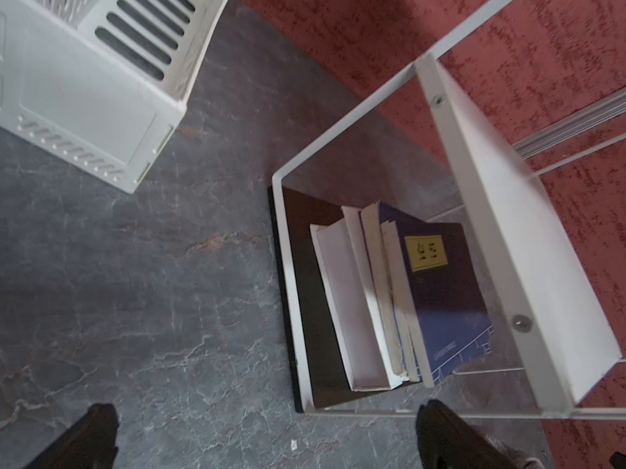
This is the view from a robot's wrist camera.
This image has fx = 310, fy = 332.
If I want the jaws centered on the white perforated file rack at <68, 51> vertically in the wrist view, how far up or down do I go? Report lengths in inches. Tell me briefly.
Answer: Just 3.8 inches up.
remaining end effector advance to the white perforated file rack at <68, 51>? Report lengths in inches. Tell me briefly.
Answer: Looks like 4.0 inches.
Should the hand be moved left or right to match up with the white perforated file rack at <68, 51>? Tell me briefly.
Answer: Left, I think.
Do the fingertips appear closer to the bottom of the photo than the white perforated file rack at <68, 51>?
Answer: Yes.
